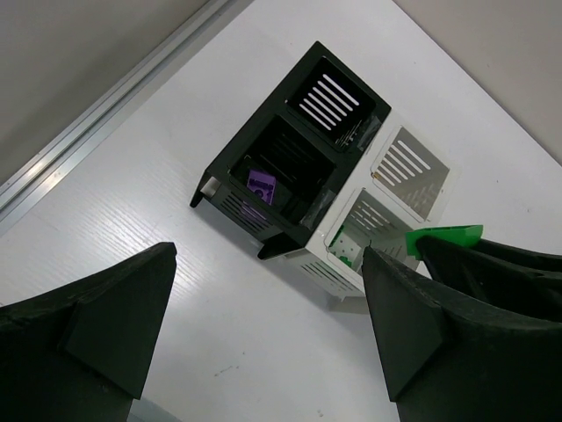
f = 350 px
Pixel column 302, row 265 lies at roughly 37 centimeters from the camera.
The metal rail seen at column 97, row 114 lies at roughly 40 centimeters from the camera.
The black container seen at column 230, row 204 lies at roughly 35 centimeters from the camera.
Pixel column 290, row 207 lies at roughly 39 centimeters from the camera.
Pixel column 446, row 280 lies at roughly 24 centimeters from the camera.
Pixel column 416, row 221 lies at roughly 34 centimeters from the camera.
